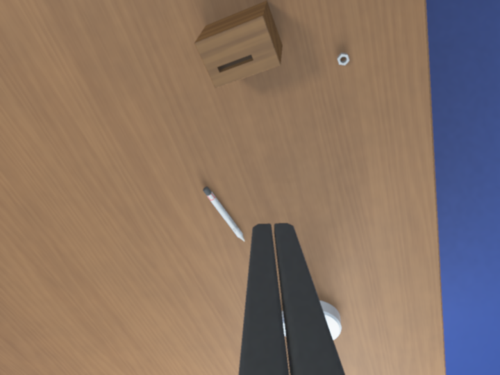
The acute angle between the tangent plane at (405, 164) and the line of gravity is 90°.
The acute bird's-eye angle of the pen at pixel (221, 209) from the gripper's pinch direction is 61°.
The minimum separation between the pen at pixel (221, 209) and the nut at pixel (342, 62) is 20 cm.
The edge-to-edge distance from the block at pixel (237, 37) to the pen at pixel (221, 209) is 15 cm.
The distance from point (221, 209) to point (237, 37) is 23 cm.
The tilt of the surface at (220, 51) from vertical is 90°.
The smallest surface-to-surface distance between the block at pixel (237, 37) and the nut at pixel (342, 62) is 5 cm.
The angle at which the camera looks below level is 53°.
